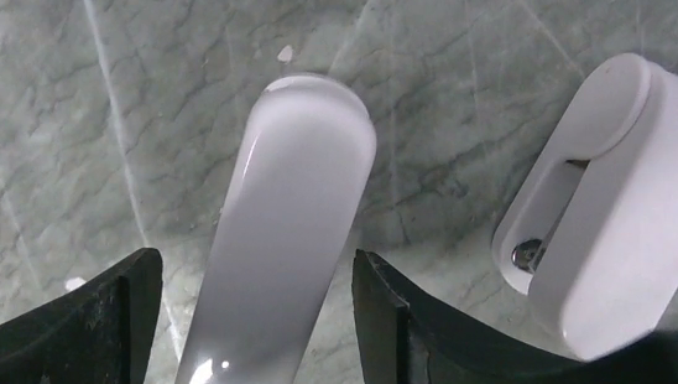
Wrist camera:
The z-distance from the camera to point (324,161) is 10.9 cm.
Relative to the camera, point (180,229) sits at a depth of 15.6 cm.
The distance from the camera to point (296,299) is 11.9 cm.
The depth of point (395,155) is 15.0 cm.
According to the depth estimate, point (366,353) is 12.1 cm from the camera.
